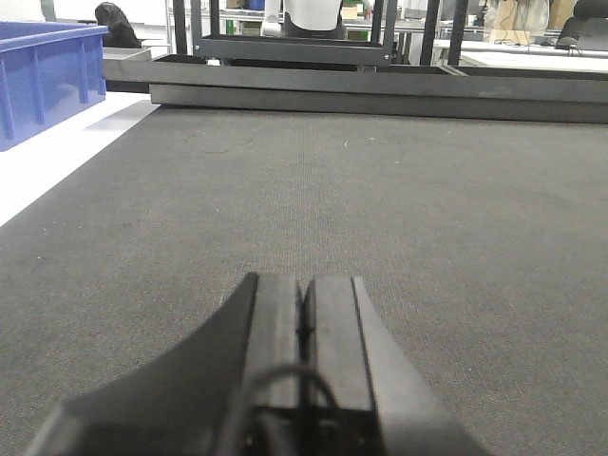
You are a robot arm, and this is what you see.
Compared with point (309, 327), is the blue plastic bin seen at (44, 80) farther from the camera? (Y/N)
Answer: Y
Compared with point (487, 404), is point (441, 256) farther from the camera? (Y/N)
Answer: Y
Compared with point (27, 338), is point (197, 254) farther from the camera? (Y/N)
Answer: Y
